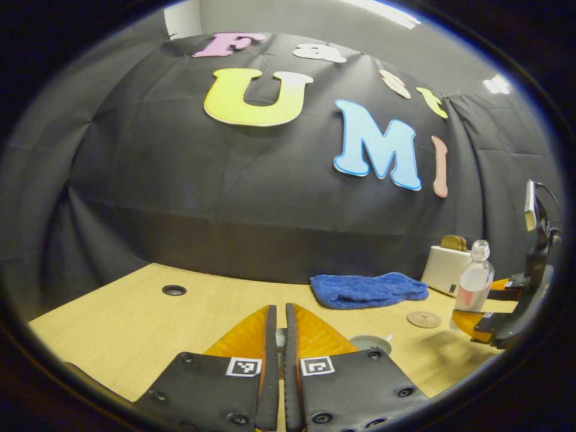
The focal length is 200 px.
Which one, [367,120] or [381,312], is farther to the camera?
[367,120]

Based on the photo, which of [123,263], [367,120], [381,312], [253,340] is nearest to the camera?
[253,340]

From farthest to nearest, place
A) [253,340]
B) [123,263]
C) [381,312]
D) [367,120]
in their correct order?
[367,120], [123,263], [381,312], [253,340]

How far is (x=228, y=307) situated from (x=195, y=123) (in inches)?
22.39

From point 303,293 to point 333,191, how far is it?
342 mm

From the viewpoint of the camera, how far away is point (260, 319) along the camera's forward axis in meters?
0.106

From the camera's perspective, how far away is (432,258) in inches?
22.96

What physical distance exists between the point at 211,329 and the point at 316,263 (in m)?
0.375

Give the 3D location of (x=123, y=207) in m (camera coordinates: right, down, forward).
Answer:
(-0.494, -0.036, 0.424)

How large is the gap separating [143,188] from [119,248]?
236 mm

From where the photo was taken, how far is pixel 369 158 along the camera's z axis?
0.576m

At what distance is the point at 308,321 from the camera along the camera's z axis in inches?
4.15

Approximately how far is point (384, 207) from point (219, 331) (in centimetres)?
60.6

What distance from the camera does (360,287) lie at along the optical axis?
471mm

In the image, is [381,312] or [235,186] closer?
[381,312]

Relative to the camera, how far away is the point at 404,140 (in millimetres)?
608

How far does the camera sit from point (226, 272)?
0.509 m

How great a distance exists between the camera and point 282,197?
525mm

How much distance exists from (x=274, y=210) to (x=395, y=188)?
43.4cm

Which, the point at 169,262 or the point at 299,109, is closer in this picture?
the point at 169,262

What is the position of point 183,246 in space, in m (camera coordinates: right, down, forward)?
(-0.297, 0.098, 0.481)

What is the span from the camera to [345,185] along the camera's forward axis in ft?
1.834

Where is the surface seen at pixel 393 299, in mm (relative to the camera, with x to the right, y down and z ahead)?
(293, 256, 422)
